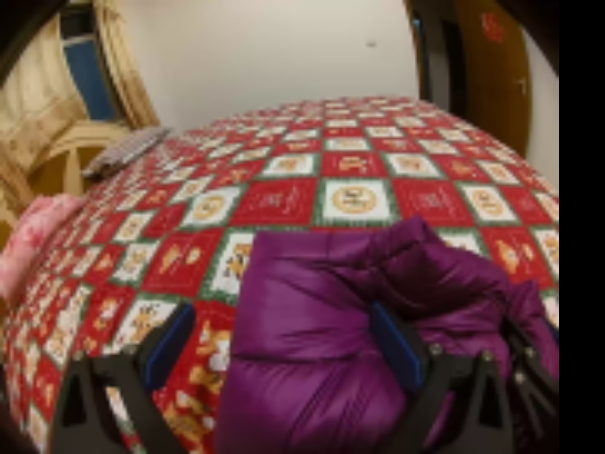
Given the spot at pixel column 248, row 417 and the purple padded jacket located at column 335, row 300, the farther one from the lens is the purple padded jacket located at column 335, row 300.
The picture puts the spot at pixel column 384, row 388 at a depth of 2.4 in.
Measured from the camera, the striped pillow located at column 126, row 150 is 35.5 in away.
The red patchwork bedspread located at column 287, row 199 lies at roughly 10.0 in from the camera.
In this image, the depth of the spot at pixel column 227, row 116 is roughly 68.3 in.
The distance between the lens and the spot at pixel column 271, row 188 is 11.0 in.
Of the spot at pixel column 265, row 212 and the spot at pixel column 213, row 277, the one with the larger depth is the spot at pixel column 265, row 212.
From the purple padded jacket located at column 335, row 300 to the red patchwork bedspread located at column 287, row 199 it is 6.9 in.
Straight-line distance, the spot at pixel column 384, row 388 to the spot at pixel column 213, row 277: 6.7 in.
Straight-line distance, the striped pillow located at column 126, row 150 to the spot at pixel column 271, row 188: 45.5 in.
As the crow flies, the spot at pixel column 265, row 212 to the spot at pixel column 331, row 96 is 72.8 in.
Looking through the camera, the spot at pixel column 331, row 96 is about 60.9 in away.
